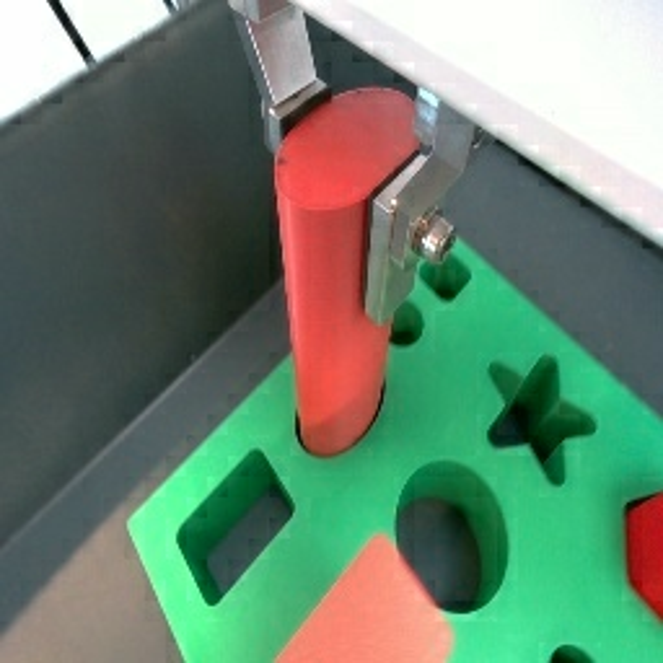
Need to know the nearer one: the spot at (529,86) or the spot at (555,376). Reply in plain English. I'd say the spot at (529,86).
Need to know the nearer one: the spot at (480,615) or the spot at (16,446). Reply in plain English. I'd say the spot at (480,615).
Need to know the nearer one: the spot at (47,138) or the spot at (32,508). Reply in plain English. I'd say the spot at (47,138).
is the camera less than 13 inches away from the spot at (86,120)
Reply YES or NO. YES
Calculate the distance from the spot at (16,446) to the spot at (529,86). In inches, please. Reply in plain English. 11.3 inches or so.
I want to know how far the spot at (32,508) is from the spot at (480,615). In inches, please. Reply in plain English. Looks like 10.4 inches.
